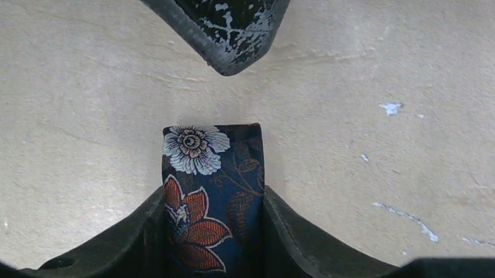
### What about the fabric near [214, 186], within 5 cm of the jaw tips?
yes

